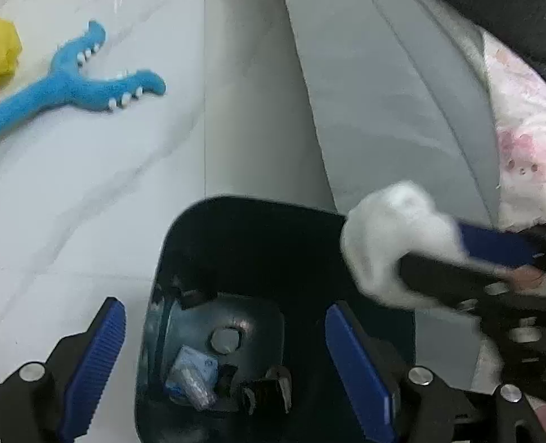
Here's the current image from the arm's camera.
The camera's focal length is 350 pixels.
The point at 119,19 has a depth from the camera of 688mm.
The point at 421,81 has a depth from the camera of 292mm.
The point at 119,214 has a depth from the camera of 517mm.
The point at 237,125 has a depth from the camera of 658mm.
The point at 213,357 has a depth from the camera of 466mm.
